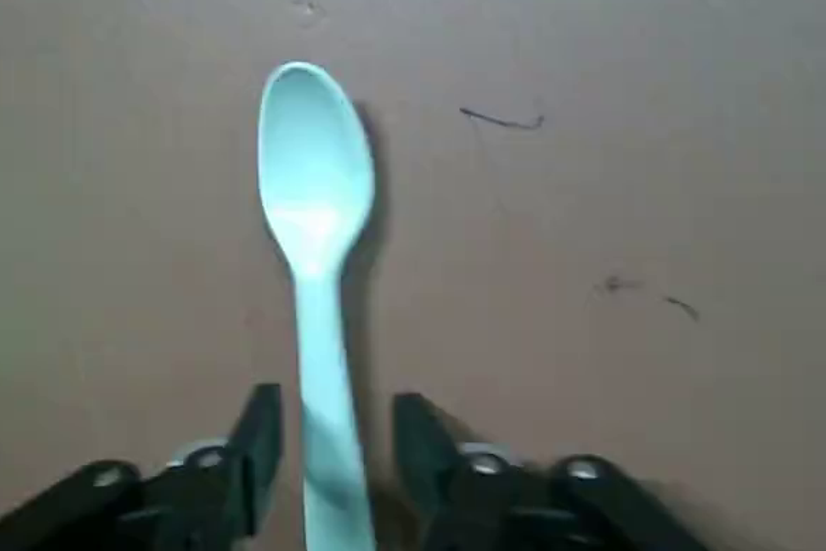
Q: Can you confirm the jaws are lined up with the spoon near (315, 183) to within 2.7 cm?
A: No.
